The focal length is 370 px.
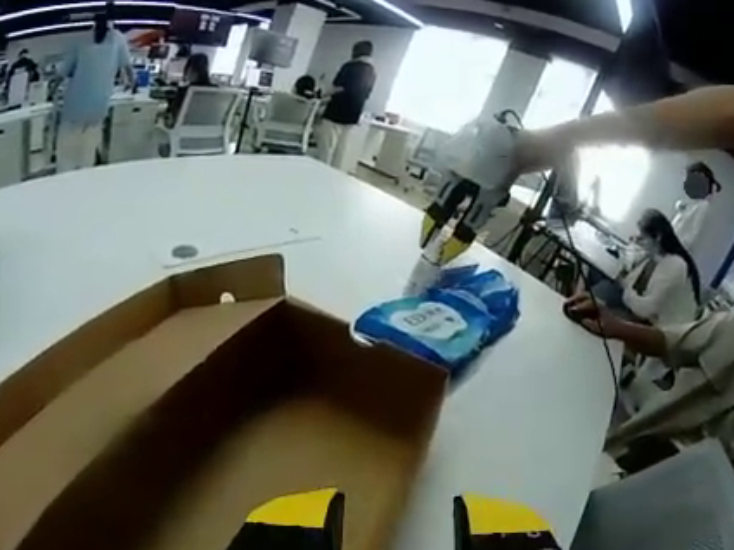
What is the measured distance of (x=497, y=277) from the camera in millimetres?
562

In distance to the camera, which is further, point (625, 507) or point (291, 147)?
point (291, 147)

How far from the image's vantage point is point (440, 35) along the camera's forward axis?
4.11 m

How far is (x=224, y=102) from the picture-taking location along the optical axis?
218.1 cm

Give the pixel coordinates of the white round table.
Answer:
[52,246]

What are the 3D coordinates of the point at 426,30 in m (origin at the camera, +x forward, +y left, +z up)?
(4.189, -0.721, 3.444)

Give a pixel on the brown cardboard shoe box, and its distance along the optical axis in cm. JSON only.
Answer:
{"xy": [175, 412], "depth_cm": 19.6}

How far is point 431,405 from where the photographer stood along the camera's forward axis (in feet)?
0.89

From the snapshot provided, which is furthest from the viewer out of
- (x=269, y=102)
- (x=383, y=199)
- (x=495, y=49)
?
(x=495, y=49)

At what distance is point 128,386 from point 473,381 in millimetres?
363

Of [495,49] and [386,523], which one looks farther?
[495,49]

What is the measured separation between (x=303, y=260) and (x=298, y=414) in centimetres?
29.8

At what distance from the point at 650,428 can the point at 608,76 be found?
946mm

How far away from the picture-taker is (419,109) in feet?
14.61

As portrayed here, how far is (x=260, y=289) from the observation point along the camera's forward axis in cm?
31.6

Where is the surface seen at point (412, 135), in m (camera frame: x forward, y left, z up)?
(4.126, -0.514, 1.681)

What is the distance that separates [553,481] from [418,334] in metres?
0.22

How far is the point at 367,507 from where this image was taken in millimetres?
234

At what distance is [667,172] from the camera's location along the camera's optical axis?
9.477ft
